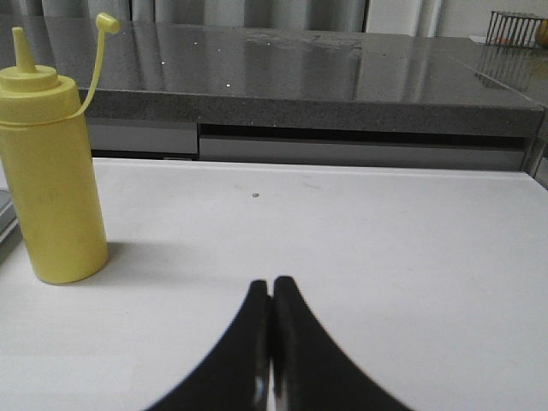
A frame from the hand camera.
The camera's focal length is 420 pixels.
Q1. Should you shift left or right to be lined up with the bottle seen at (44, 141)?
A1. left

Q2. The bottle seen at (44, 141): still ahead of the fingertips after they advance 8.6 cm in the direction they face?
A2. yes

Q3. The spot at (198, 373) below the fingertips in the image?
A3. yes

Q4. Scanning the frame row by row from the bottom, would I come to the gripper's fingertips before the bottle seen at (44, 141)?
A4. yes

